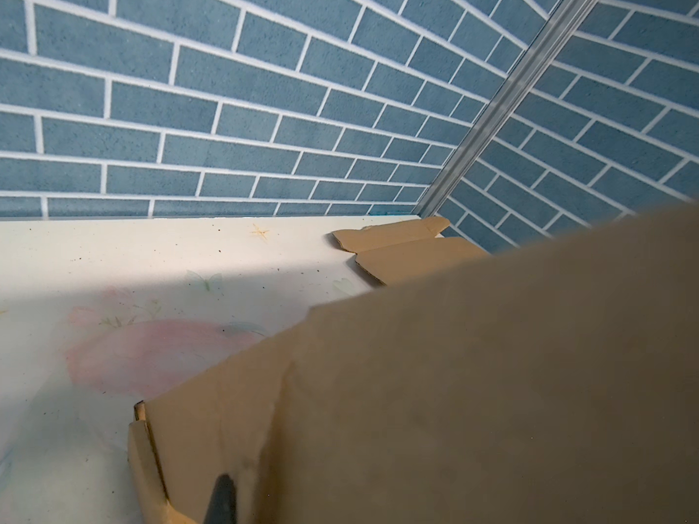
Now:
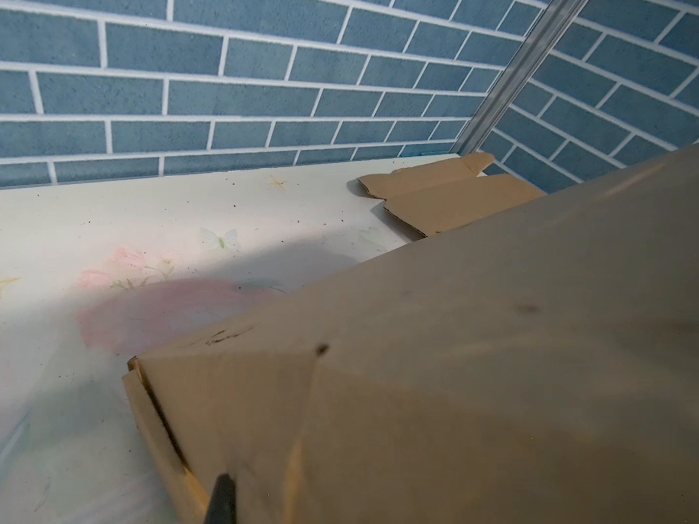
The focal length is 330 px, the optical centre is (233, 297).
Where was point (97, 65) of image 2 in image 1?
[100, 116]
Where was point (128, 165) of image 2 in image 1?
[120, 205]
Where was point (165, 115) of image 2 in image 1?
[159, 163]
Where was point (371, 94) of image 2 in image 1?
[345, 160]
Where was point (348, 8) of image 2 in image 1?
[327, 88]
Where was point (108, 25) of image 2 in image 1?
[114, 83]
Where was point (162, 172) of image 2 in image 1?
[151, 214]
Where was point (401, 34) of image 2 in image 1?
[371, 113]
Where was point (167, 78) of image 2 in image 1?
[164, 132]
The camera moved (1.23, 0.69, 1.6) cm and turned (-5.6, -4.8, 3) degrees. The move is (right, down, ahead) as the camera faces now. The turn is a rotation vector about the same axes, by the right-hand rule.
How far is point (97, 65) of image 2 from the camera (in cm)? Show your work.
Match in image 1: (100, 116)
Lens distortion: small, but non-square pixels can throw off triangulation
Estimated depth ≈ 31.8 cm
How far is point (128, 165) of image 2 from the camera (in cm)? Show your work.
Match in image 1: (120, 205)
Lens distortion: small, but non-square pixels can throw off triangulation
Estimated depth ≈ 40.5 cm
